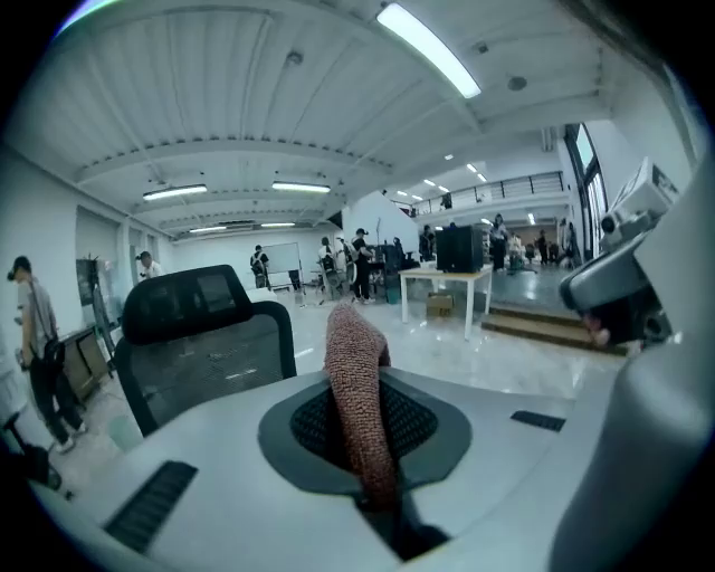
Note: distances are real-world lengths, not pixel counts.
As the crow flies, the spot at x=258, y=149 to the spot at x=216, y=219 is 351 centimetres.
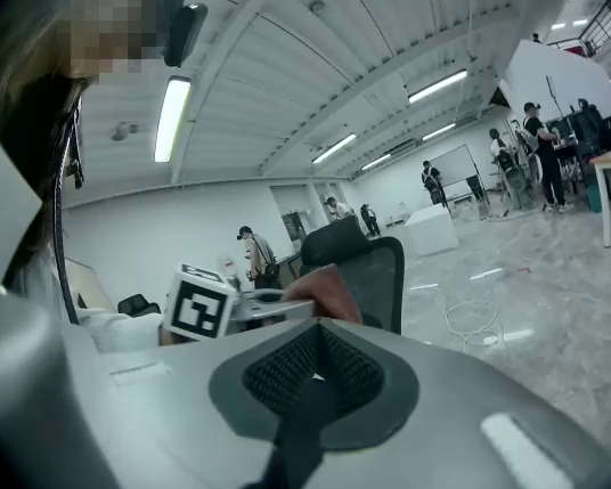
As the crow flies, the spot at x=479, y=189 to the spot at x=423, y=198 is 175 centimetres.
